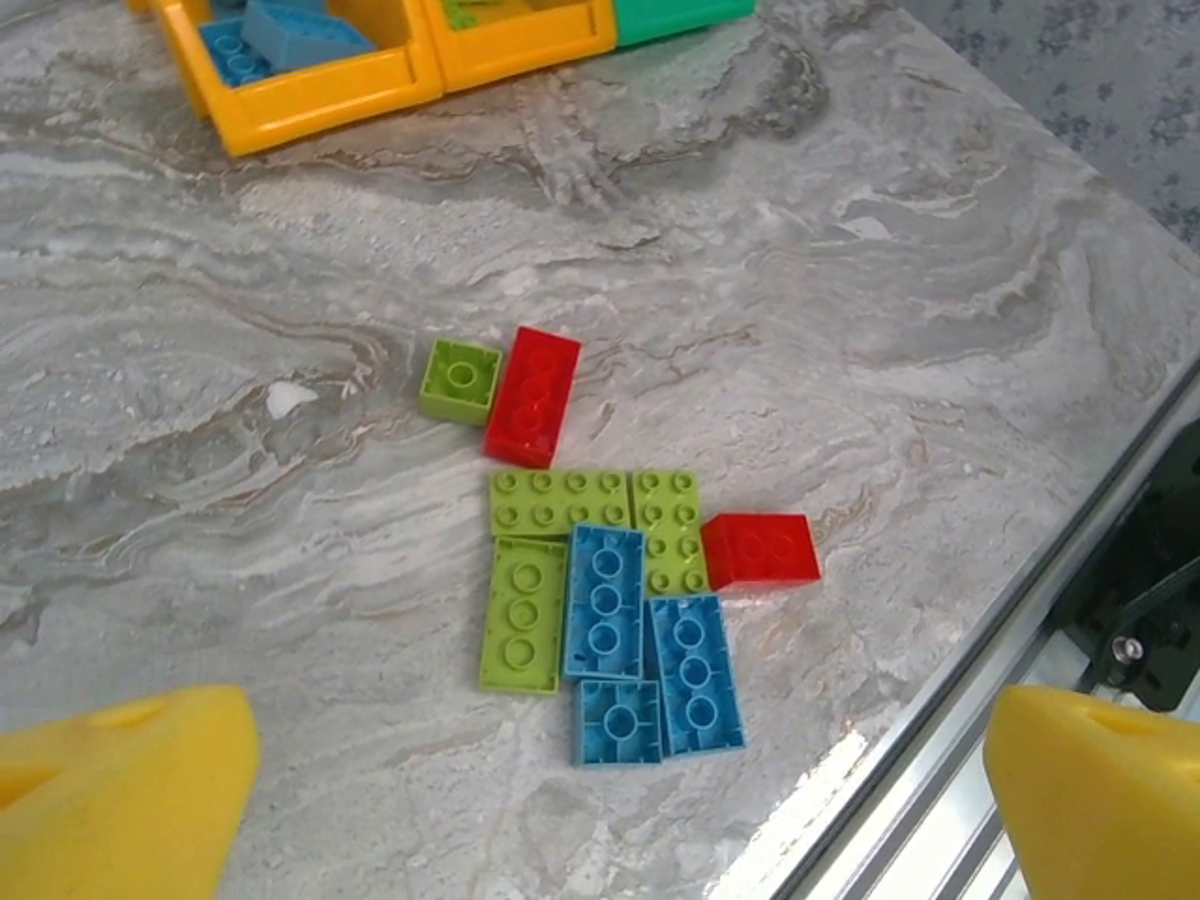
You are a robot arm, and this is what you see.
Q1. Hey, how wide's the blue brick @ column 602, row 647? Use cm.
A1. 3.1cm.

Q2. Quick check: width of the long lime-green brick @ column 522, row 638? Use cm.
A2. 3.1cm.

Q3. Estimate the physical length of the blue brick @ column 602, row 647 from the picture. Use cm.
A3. 6.4cm.

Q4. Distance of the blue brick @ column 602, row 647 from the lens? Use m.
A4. 0.304m.

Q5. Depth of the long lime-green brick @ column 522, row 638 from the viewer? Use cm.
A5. 30.1cm.

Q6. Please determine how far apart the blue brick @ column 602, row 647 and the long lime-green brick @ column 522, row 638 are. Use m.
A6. 0.033m.

